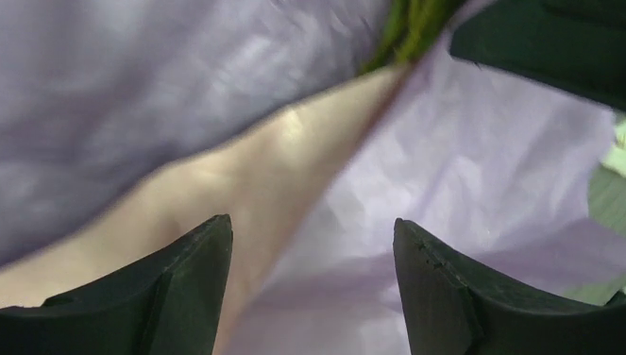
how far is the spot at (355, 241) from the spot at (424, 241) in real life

7.3 centimetres

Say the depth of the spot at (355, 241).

18.8 centimetres

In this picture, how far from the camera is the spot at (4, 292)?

16.6 centimetres

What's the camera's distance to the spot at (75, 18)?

17.6 centimetres

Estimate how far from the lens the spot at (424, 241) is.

11.6 centimetres

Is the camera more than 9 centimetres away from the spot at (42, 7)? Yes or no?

yes

